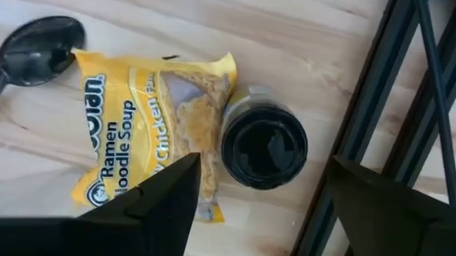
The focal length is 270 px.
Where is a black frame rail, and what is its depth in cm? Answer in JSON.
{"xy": [372, 102], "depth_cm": 22.1}
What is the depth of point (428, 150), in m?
0.230
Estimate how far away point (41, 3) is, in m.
0.211
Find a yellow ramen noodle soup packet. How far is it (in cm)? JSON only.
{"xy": [142, 127], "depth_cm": 18.9}
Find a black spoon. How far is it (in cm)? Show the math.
Position in the image: (34, 49)
Endpoints: (11, 34), (37, 85)
Size in the image = √((37 − 11)² + (85 − 34)²) = 57 px
Actual size ≈ 4.2 cm
Distance from the camera = focal length × actual size ÷ size in the image = 270 × 4.2 ÷ 57 = 19.9 cm
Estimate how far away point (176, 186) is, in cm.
7.6
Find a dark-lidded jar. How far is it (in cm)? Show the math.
Position in the image: (264, 148)
Endpoints: (229, 173), (287, 111)
Size in the image = √((287 − 229)² + (173 − 111)²) = 85 px
Actual size ≈ 4.4 cm
Distance from the camera = focal length × actual size ÷ size in the image = 270 × 4.4 ÷ 85 = 14.0 cm
